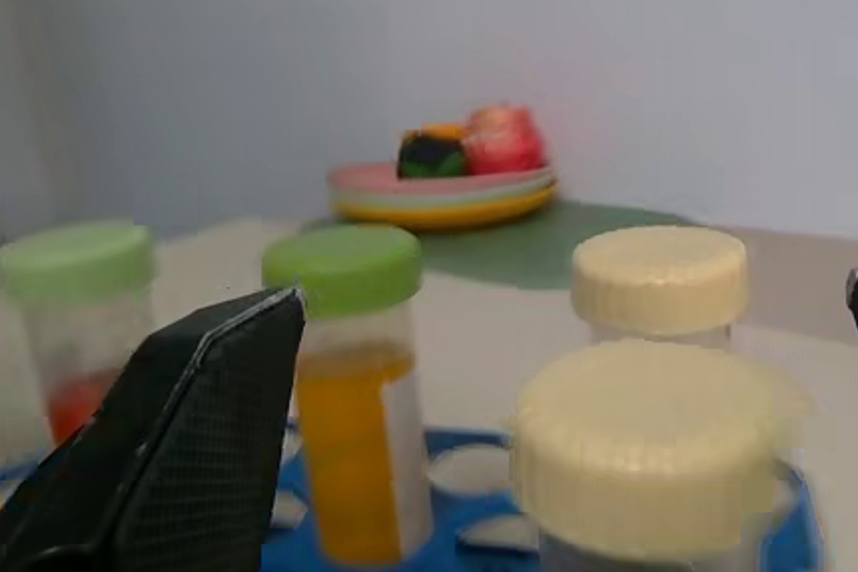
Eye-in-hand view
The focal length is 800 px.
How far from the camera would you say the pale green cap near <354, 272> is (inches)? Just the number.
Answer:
6.2
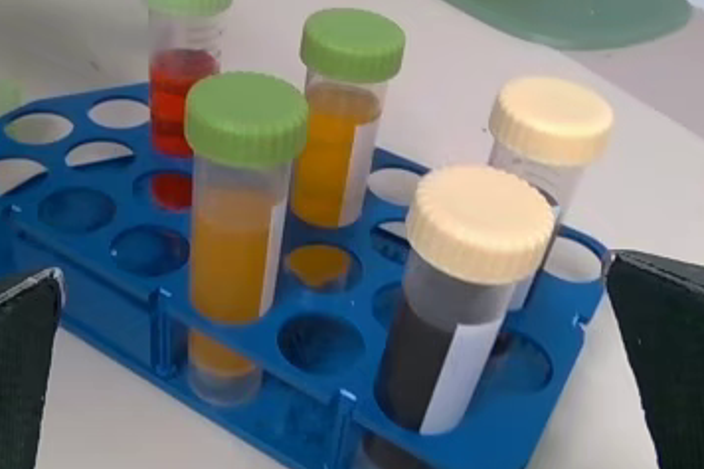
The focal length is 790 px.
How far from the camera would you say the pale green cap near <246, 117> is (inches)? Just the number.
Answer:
8.3
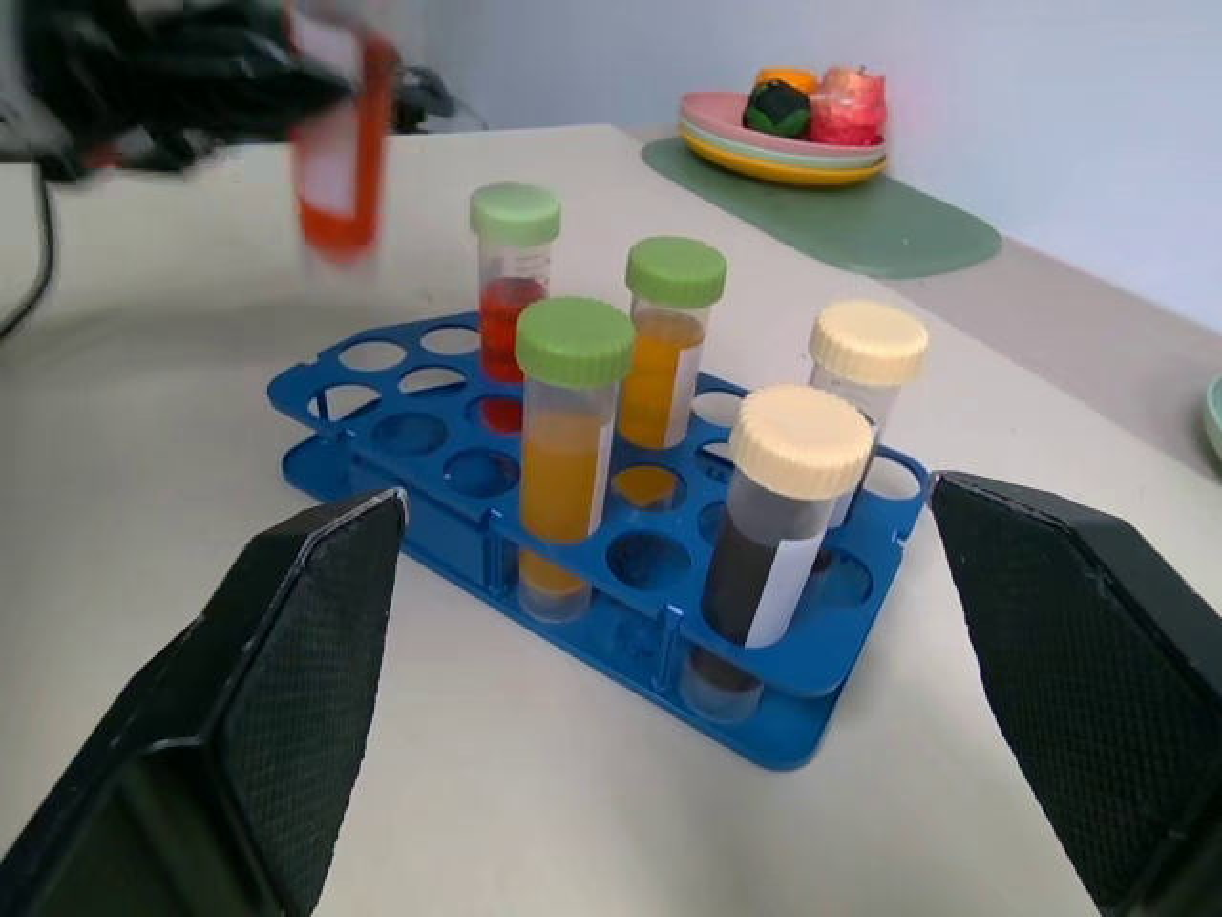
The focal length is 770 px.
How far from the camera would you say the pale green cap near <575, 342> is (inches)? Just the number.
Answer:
8.3
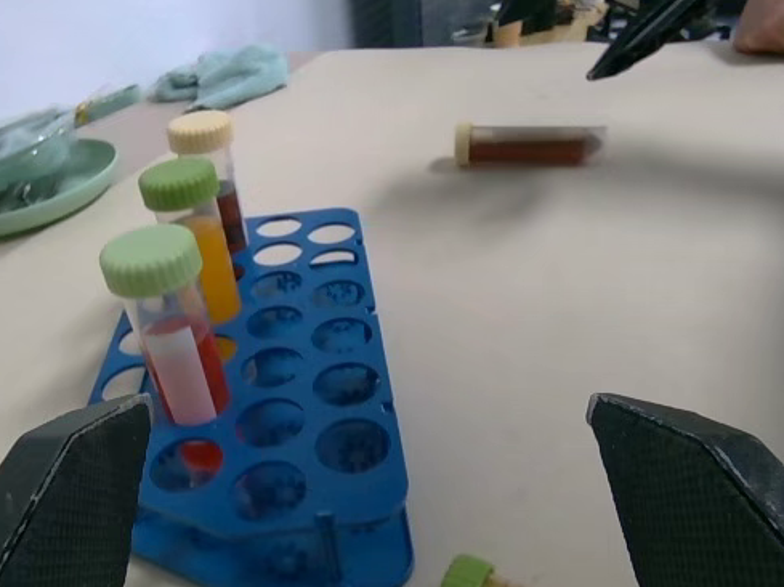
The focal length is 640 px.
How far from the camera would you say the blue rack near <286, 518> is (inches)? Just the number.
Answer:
8.0
